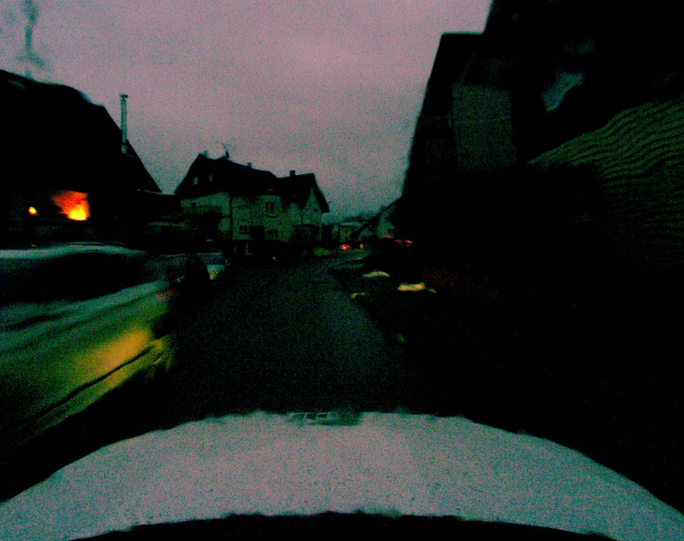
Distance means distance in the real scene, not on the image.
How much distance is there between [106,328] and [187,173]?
158 ft

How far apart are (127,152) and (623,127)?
62.2 feet

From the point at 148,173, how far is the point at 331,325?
1458 cm

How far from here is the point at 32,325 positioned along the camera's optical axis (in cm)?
307

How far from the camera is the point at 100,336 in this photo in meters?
3.65

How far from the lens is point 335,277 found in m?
21.6

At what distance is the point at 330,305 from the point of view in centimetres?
1185

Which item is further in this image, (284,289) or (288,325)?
(284,289)

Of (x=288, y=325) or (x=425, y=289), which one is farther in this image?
(x=425, y=289)

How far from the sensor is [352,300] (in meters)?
13.0

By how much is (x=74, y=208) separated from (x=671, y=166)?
21.9 m

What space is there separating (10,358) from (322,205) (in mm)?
71886

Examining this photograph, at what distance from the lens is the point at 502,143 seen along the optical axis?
68.0 feet

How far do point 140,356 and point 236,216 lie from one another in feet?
144

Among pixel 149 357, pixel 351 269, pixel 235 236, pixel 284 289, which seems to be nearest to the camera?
pixel 149 357

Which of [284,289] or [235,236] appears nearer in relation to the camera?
[284,289]

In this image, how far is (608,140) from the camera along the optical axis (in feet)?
27.5

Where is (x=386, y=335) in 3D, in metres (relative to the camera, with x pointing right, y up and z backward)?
(0.73, -1.10, -7.70)

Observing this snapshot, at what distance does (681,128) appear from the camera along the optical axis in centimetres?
682

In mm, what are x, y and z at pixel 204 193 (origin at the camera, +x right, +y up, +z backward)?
(-15190, 8322, -47442)

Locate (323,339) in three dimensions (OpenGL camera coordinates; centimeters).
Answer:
(-35, -115, -763)

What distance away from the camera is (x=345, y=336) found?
7.67 metres

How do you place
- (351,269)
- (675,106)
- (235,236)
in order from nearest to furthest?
(675,106), (351,269), (235,236)
